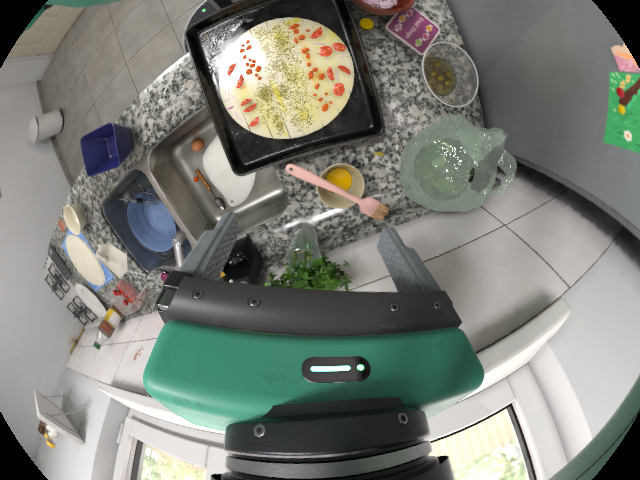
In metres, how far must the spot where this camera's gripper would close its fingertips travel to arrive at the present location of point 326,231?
0.42

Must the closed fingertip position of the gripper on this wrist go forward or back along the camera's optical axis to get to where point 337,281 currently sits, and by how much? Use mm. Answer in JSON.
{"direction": "forward", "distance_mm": 191}

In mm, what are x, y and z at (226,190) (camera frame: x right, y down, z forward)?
(-305, -161, 657)

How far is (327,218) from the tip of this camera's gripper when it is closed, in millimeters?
406

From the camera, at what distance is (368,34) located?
321mm

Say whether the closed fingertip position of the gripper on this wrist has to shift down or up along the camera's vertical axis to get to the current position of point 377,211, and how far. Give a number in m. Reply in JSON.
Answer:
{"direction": "up", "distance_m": 0.058}

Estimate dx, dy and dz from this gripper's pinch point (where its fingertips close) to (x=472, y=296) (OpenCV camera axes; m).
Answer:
(0.261, 0.102, 0.131)

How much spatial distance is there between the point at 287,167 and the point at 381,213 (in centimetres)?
23.5

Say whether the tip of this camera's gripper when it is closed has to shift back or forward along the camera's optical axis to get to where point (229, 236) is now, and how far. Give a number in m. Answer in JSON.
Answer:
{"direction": "back", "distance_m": 0.028}

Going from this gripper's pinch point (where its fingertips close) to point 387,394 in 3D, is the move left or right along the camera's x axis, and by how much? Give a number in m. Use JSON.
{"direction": "right", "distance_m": 0.025}

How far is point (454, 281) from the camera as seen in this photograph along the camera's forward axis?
13.21 inches

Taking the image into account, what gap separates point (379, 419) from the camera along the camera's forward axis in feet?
0.11

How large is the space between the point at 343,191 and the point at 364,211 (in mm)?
69

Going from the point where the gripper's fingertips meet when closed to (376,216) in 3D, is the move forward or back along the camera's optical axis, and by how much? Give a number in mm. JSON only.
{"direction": "forward", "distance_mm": 330}

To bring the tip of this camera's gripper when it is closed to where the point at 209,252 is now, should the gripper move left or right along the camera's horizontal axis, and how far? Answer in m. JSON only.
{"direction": "left", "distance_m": 0.053}

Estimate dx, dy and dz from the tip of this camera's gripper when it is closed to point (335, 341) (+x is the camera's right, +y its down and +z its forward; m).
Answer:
(0.011, 0.037, -0.104)

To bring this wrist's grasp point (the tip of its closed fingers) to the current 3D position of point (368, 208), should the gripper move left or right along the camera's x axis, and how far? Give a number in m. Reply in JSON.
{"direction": "right", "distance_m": 0.116}

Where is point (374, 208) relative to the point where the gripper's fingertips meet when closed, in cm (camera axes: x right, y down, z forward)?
(13.0, -6.4, 31.6)

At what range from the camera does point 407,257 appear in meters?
0.13
